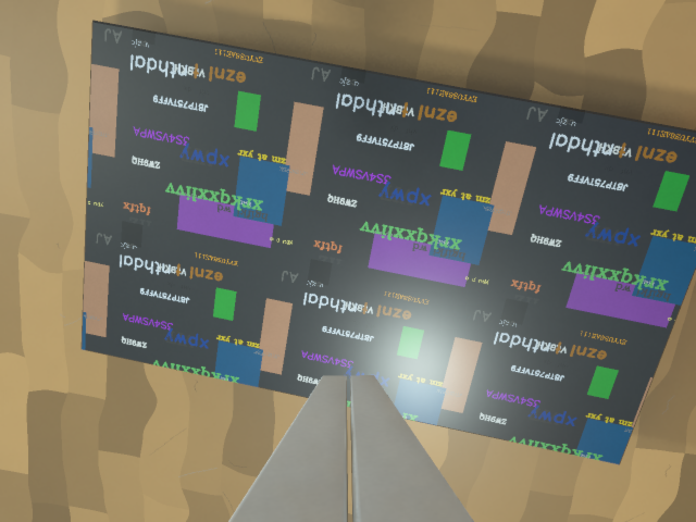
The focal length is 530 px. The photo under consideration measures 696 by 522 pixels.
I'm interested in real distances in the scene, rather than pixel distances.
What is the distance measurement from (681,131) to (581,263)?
0.180ft

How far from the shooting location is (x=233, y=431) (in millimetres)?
262

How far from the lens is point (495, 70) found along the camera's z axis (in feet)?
0.672

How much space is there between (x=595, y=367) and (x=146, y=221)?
184 millimetres

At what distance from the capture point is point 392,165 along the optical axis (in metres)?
0.191

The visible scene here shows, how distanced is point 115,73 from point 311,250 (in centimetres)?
9.6

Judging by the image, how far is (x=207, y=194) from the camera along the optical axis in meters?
0.201

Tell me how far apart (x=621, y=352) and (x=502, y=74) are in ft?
0.383

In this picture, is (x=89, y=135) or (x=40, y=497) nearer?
(x=89, y=135)

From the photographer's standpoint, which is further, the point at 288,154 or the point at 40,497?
the point at 40,497

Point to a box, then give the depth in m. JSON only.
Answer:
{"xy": [383, 238], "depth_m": 0.199}

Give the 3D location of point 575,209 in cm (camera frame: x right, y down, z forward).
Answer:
(8.2, -1.9, 18.9)

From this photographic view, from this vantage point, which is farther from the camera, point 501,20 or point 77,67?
point 77,67

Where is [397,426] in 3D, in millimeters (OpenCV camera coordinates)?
(7, 24, 76)

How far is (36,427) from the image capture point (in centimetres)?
27.3

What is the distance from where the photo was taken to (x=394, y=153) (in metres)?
0.190

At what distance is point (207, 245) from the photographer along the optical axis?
0.207 meters

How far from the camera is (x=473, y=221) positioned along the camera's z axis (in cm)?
19.4
